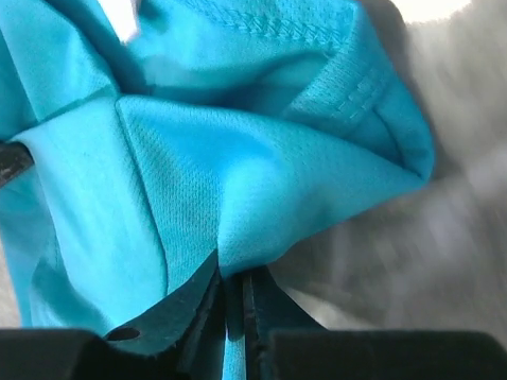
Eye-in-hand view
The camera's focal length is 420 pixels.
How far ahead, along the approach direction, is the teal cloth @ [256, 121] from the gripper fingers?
0.6 cm
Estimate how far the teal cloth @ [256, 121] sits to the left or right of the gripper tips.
0.7 cm to the right
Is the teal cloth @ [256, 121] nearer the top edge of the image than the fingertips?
yes
